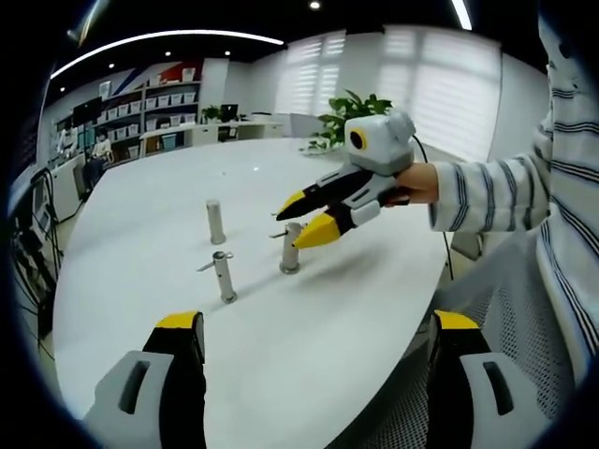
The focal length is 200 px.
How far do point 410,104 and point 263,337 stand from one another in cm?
271.6

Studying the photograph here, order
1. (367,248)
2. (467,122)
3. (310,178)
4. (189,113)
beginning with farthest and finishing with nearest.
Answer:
(189,113), (467,122), (310,178), (367,248)

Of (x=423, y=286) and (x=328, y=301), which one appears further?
(x=423, y=286)

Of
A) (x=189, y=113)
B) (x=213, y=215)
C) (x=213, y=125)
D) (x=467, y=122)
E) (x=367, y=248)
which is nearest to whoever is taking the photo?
(x=213, y=215)

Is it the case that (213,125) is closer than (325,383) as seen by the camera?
No

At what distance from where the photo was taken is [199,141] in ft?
7.48

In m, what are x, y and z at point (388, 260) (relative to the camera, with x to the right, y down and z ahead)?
(0.123, 0.050, 0.301)

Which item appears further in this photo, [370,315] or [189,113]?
[189,113]

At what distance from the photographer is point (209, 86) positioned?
11.646 ft

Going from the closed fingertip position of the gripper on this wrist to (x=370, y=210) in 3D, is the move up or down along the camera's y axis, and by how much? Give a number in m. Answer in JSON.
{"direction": "up", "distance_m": 0.078}

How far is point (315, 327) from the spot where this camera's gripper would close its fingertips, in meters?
0.09

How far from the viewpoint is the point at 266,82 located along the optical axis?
11.949ft

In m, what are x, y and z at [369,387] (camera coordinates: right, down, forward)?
(0.052, 0.146, 0.135)

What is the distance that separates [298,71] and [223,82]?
7.793 ft

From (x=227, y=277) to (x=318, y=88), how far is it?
3.59m

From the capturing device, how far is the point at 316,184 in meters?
0.25

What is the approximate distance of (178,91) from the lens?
119.59 inches

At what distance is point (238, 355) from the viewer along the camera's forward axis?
14.7 centimetres

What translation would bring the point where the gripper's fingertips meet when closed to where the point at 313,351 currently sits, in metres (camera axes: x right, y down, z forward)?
(-0.003, 0.059, 0.050)

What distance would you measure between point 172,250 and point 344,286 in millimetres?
253

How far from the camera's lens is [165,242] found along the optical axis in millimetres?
251

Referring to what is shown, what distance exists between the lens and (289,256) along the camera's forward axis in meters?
0.24

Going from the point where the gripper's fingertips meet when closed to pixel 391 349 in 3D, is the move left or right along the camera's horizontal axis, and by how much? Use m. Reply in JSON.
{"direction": "right", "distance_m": 0.081}

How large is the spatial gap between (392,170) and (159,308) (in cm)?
30.9

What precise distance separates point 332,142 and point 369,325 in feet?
2.71

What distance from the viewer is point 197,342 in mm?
76

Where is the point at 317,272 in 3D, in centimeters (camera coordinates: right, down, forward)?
(0.7, 5.7, 26.0)
